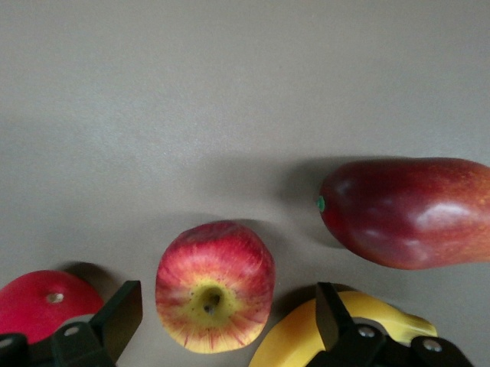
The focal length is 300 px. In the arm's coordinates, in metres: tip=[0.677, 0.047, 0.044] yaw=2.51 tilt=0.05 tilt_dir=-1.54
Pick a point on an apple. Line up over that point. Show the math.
Apple: pixel (215, 285)
Spot straight below the gripper: (228, 298)
Error right in the picture ≈ -0.005 m
Error up in the picture ≈ 0.012 m
Picture right, in the arm's axes = (cos(yaw), sin(yaw)) = (cos(2.51), sin(2.51)) = (-0.807, 0.590)
Picture up, in the arm's axes = (-sin(yaw), cos(yaw)) = (-0.590, -0.807)
Move = error right × picture right + error up × picture up = -0.005 × (-0.807, 0.590) + 0.012 × (-0.590, -0.807) = (-0.003, -0.013) m
Goal = tip + move = (0.677, 0.047) + (-0.003, -0.013) = (0.674, 0.034) m
Distance to move = √((-0.003)² + (-0.013)²) = 0.013 m
Lined up already (within 0.02 m)? 0.013 < 0.02, so yes
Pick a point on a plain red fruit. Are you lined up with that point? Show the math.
Plain red fruit: pixel (45, 302)
Spot straight below the gripper: (228, 298)
Error right in the picture ≈ -0.106 m
Error up in the picture ≈ -0.003 m
Picture right, in the arm's axes = (cos(yaw), sin(yaw)) = (cos(2.51), sin(2.51)) = (-0.807, 0.590)
Picture up, in the arm's axes = (-sin(yaw), cos(yaw)) = (-0.590, -0.807)
Move = error right × picture right + error up × picture up = -0.106 × (-0.807, 0.590) + (-0.003) × (-0.590, -0.807) = (0.087, -0.060) m
Goal = tip + move = (0.677, 0.047) + (0.087, -0.060) = (0.764, -0.013) m
Distance to move = √(0.087² + (-0.060)²) = 0.106 m
Lined up (within 0.02 m)? 0.106 ≥ 0.02, so no
